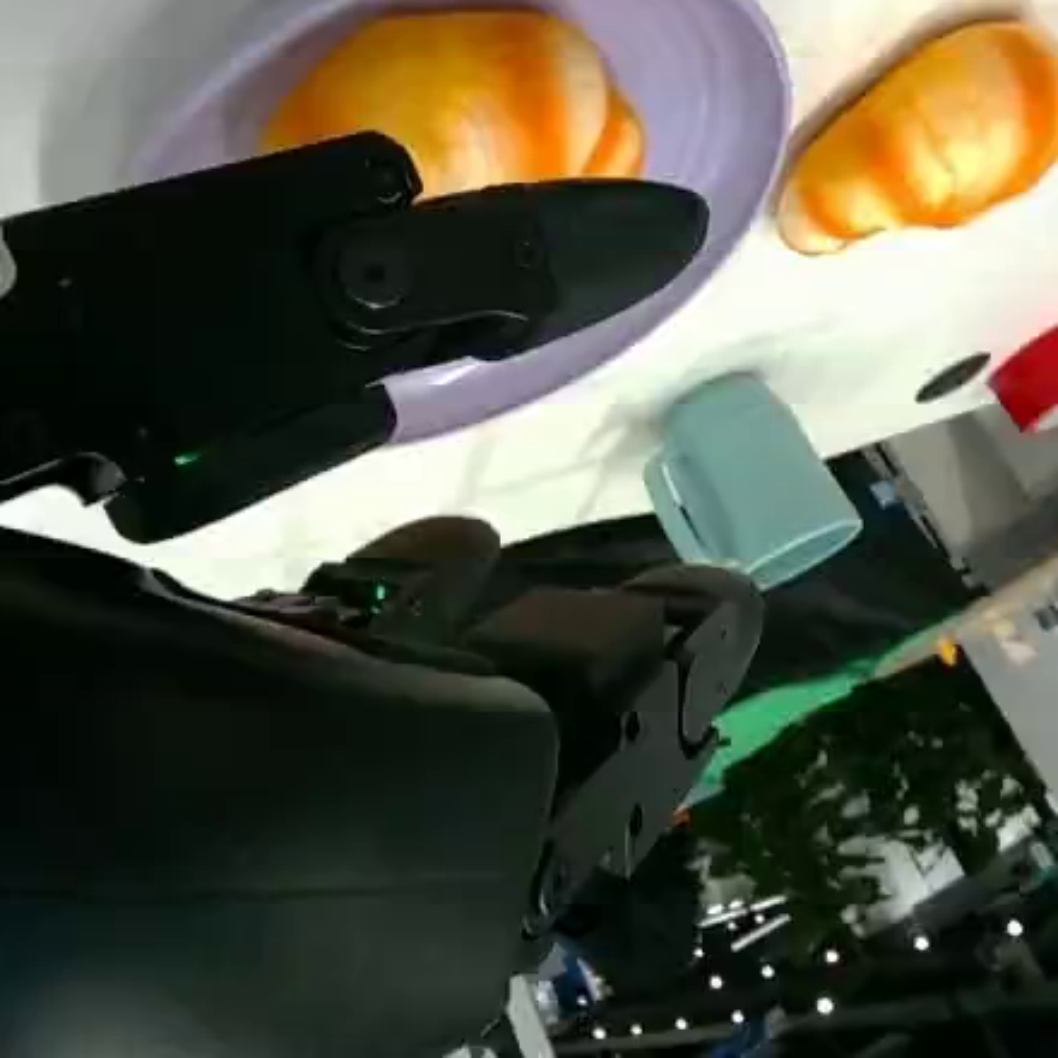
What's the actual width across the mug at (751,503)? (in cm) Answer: about 8.8 cm
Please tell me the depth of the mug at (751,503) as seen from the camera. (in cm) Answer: about 46.8 cm
